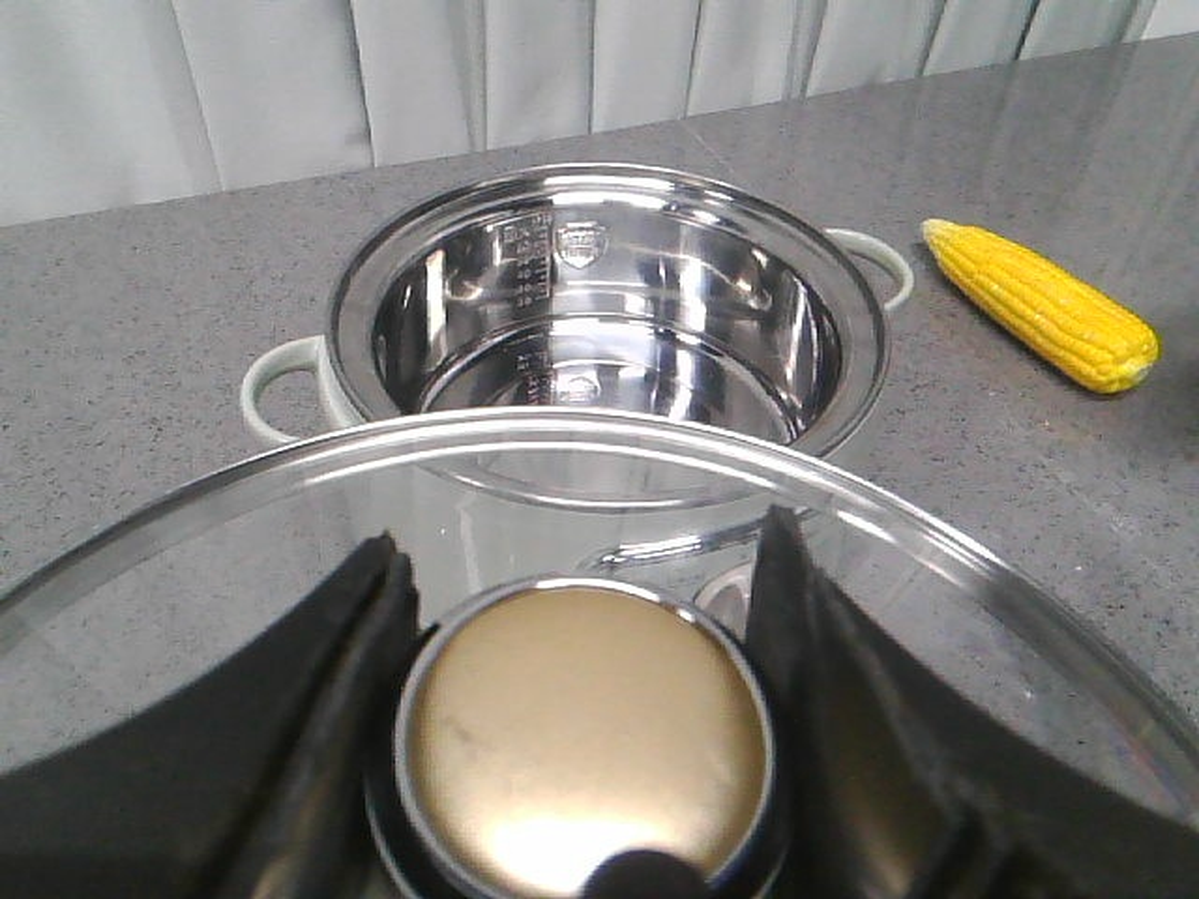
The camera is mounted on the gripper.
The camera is 36.4 cm above the table.
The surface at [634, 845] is 27.9 cm above the table.
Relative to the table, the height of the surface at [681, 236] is 11.2 cm.
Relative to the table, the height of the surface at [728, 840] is 27.8 cm.
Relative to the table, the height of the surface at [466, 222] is 12.4 cm.
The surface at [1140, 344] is 4.0 cm above the table.
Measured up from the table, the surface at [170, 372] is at 0.0 cm.
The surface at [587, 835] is 27.9 cm above the table.
